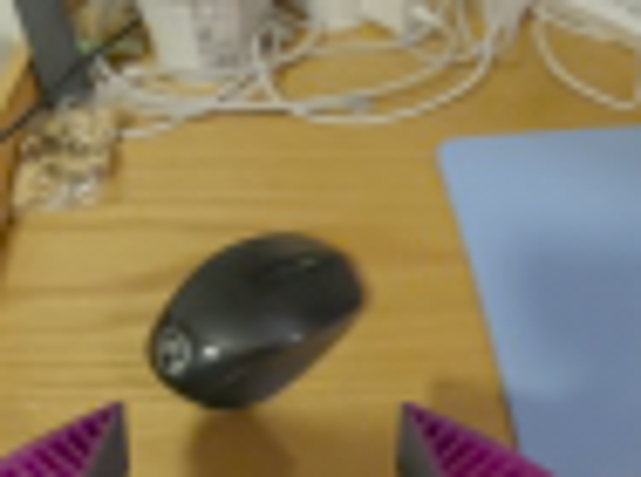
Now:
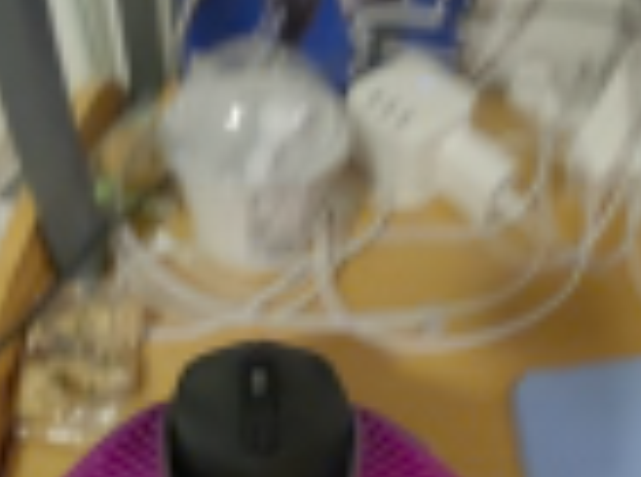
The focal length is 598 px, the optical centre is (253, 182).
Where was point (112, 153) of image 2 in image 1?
[90, 15]
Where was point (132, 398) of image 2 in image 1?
[108, 176]
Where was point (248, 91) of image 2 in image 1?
out of view
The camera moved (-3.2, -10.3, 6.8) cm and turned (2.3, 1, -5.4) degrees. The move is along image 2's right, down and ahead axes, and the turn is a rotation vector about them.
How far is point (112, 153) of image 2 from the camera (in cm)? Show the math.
Same point in image 1: (90, 15)
Lens distortion: too large to triangulate
Estimated depth: about 36.5 cm
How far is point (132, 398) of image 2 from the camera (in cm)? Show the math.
Same point in image 1: (108, 176)
Lens distortion: too large to triangulate
Estimated depth: about 27.6 cm
